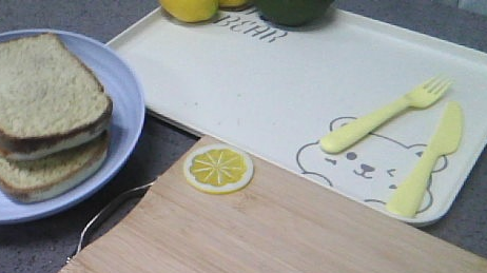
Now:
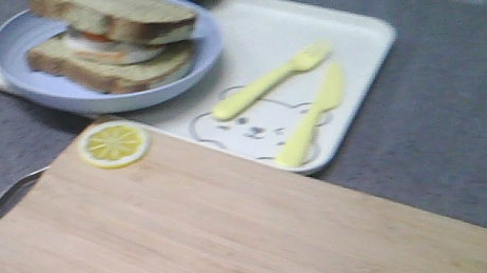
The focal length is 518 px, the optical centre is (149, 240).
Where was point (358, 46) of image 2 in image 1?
[483, 88]
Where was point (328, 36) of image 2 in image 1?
[450, 72]
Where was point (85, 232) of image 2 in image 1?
[188, 259]
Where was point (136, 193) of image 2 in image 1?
[240, 224]
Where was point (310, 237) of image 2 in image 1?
out of view
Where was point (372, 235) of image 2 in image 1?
out of view
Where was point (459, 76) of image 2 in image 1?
out of view
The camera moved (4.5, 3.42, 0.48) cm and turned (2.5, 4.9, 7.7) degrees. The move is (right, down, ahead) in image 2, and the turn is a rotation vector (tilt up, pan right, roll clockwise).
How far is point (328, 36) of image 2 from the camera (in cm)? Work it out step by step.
In image 1: (450, 72)
Lens distortion: small
Corrected for the turn = (450, 72) rotated by (-2.5, -4.9, -7.7) degrees = (368, 69)
Shift in x = 368 - 328 = 40 px
Pixels from centre = 368 - 149 = 219 px
Depth = (focal length · move right - pixels from centre · move ahead) / shift = (518 · 4.5 - 219 · 0.48) / 40 = (2331 - 105.12) / 40 = 2225.88 / 40 = 55.6 cm
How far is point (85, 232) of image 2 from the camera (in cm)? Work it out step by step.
In image 1: (188, 259)
Lens distortion: small
Corrected for the turn = (188, 259) rotated by (-2.5, -4.9, -7.7) degrees = (148, 279)
Shift in x = 148 - 85 = 63 px
Pixels from centre = 148 - 149 = -1 px
Depth = (focal length · move right - pixels from centre · move ahead) / shift = (518 · 4.5 - (-1) · 0.48) / 63 = (2331 - (-0.48)) / 63 = 2331.48 / 63 = 37.0 cm
